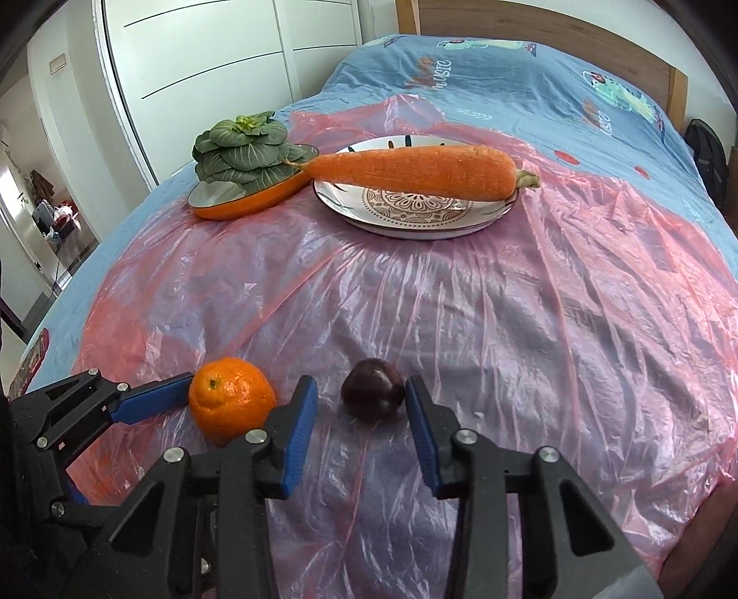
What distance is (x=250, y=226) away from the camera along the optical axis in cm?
23.0

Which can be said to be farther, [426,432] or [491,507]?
[426,432]

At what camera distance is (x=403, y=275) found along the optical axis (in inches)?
6.88

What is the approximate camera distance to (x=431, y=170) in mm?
202

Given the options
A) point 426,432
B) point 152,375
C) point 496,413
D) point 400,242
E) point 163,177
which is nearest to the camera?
point 426,432

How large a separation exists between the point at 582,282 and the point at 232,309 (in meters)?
0.229

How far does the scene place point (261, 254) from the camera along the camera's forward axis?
7.91 inches

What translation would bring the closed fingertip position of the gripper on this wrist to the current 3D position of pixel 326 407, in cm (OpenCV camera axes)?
(-1.8, 1.2, 0.3)

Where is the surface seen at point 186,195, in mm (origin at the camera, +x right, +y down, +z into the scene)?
(-241, -158, 315)

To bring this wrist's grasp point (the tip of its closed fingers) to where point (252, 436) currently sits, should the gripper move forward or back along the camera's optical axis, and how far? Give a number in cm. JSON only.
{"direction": "back", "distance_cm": 5.4}

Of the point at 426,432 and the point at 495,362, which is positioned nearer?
the point at 426,432

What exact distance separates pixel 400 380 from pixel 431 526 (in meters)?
0.068

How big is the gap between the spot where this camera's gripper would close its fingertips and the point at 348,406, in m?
0.012

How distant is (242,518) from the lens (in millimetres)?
47

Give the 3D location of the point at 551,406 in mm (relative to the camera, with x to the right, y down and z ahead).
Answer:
(89, 45, 104)

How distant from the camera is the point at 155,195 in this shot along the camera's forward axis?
1.231 ft

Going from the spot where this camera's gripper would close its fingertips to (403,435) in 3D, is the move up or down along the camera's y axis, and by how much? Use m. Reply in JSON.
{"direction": "down", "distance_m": 0.020}

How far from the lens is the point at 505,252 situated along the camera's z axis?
0.176 meters

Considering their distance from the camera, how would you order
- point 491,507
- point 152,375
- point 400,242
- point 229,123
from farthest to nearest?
point 229,123, point 400,242, point 152,375, point 491,507

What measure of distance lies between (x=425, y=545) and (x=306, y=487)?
0.192ft

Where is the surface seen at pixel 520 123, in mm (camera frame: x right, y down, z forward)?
(304, -353, 387)

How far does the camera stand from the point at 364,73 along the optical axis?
2.319ft

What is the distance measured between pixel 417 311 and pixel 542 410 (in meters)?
0.086

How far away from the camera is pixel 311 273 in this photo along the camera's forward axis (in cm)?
18.5

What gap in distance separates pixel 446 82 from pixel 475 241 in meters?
0.780

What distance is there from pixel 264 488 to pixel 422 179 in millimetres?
225
